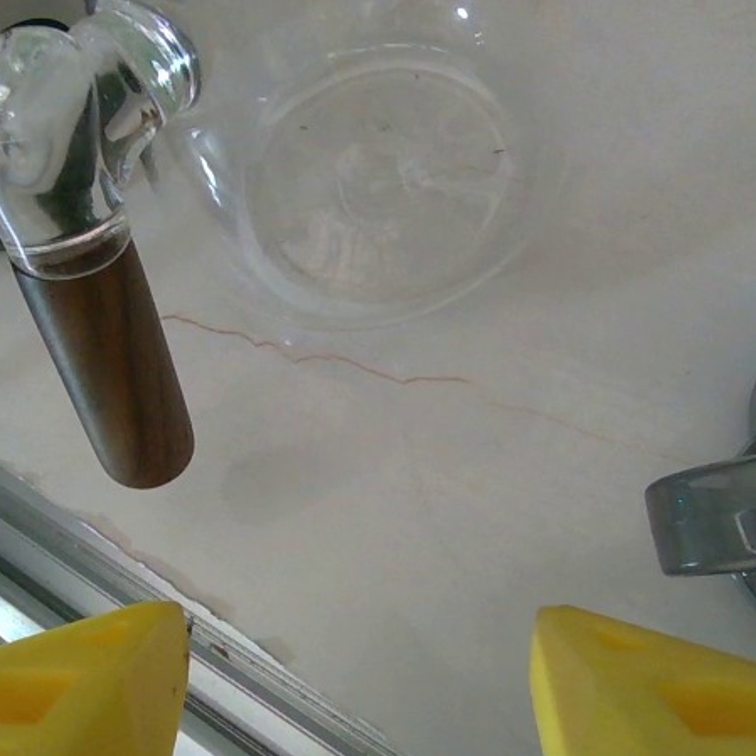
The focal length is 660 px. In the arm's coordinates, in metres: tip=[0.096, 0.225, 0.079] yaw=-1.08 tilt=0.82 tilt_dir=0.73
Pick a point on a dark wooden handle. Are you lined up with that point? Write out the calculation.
Dark wooden handle: at (96, 319)
Spot straight below the gripper: (428, 633)
Gap right in the picture ≈ -0.043 m
Gap up in the picture ≈ 0.049 m
Picture right, in the arm's axes = (cos(yaw), sin(yaw)) = (cos(-1.08), sin(-1.08)) = (0.471, -0.882)
Picture up, in the arm's axes = (-sin(yaw), cos(yaw)) = (0.882, 0.471)
Move = gap right × picture right + gap up × picture up = -0.043 × (0.471, -0.882) + 0.049 × (0.882, 0.471) = (0.023, 0.061) m
Goal = tip + move = (0.096, 0.225) + (0.023, 0.061) = (0.119, 0.286) m
Length of the move = √(0.023² + 0.061²) = 0.065 m
Lined up (within 0.02 m)? 0.065 ≥ 0.02, so no
